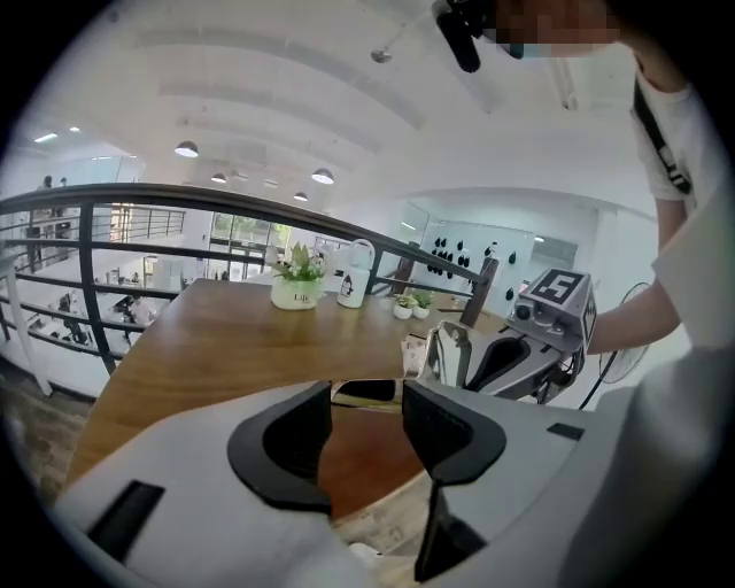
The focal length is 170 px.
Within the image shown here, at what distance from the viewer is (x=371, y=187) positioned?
150.02 inches

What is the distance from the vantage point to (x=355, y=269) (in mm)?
536

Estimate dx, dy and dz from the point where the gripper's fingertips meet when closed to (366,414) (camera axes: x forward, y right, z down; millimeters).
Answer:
(87, -9, 101)

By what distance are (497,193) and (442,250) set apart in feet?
8.619

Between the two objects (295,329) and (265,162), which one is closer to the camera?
(295,329)

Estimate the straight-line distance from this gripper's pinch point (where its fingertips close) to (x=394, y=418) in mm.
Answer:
139

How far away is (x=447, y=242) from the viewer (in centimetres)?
433.3

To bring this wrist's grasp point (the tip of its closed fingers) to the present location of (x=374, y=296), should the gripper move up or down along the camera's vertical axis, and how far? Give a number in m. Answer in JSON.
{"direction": "up", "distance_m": 0.043}

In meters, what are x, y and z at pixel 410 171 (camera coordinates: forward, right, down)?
(2.879, 0.825, -2.371)

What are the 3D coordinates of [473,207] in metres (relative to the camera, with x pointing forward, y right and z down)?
(3.323, 2.398, -1.979)

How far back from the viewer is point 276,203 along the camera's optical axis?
0.577m

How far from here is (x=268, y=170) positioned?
14.521 feet

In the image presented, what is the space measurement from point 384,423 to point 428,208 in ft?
16.041

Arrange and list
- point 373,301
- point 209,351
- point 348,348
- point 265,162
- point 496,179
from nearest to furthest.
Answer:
point 209,351 < point 348,348 < point 373,301 < point 496,179 < point 265,162

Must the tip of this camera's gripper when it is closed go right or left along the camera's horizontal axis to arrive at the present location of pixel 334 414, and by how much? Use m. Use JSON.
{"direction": "left", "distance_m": 0.049}

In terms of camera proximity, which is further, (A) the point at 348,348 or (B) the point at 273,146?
(B) the point at 273,146

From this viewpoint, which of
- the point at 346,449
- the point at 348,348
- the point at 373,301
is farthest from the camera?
the point at 373,301

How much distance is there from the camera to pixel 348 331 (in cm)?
41.0

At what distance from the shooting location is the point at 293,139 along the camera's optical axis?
3.382 metres

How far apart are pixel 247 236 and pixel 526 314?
681.7 cm

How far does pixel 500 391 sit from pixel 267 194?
269.06 inches

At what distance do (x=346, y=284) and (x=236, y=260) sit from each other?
0.469 metres

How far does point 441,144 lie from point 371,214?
220.9cm

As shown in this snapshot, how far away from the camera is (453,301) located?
3336mm

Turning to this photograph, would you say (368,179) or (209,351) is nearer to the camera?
(209,351)

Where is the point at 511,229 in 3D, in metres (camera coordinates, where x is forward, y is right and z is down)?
(3.062, 3.194, -1.457)

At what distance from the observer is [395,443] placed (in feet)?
0.526
